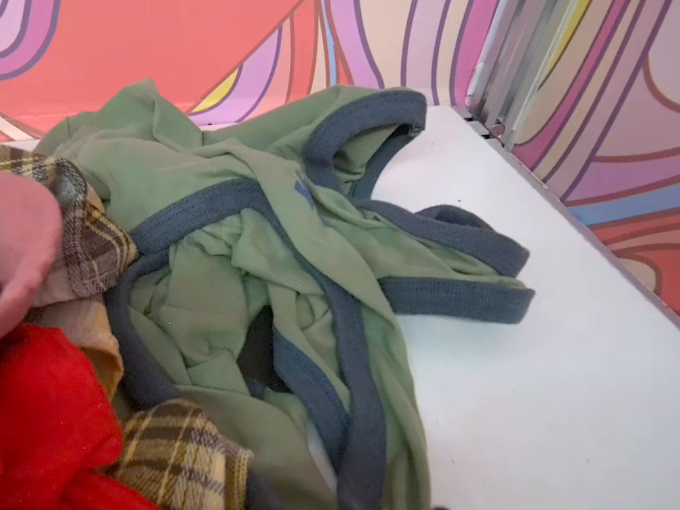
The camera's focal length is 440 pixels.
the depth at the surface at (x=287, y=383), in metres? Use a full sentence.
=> The camera is separated from the surface at (x=287, y=383) by 0.185 m.
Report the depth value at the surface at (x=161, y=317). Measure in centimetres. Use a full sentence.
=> The z-distance from the camera to the surface at (x=161, y=317) is 18.0 cm.
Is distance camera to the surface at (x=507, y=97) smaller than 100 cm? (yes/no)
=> Yes
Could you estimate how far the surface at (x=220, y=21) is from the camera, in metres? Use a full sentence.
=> From the viewpoint of this photo, the surface at (x=220, y=21) is 0.360 m away.
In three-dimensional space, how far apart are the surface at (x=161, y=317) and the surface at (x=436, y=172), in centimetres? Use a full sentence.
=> Measured in 3D, the distance from the surface at (x=161, y=317) to the surface at (x=436, y=172) is 23.9 cm.
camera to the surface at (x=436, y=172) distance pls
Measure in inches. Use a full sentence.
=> The depth of the surface at (x=436, y=172) is 14.0 in.
